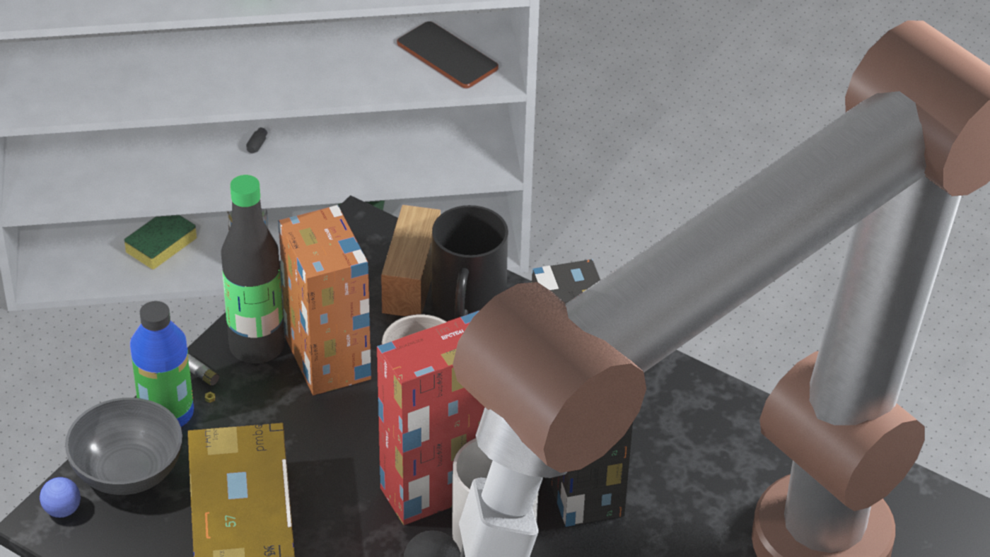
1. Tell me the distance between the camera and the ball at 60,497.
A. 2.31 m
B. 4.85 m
A
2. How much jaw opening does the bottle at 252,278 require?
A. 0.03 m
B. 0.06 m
B
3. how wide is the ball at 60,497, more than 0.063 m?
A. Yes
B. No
B
